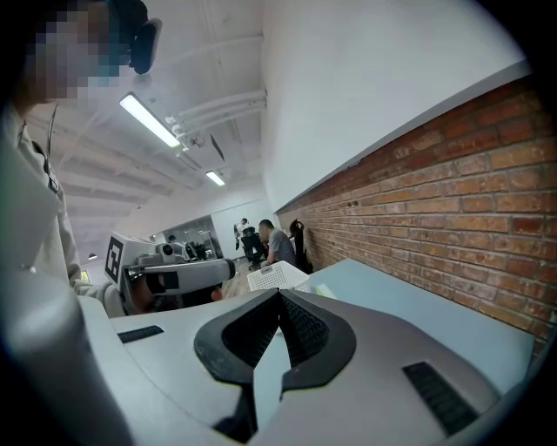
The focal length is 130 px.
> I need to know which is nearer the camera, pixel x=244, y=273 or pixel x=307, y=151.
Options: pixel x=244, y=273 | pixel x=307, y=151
pixel x=307, y=151
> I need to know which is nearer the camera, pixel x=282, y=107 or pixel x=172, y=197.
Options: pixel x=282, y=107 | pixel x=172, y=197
pixel x=282, y=107
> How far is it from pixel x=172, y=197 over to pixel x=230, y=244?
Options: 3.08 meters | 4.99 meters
3.08 meters
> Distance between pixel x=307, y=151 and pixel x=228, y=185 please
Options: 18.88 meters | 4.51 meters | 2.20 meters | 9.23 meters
4.51 meters
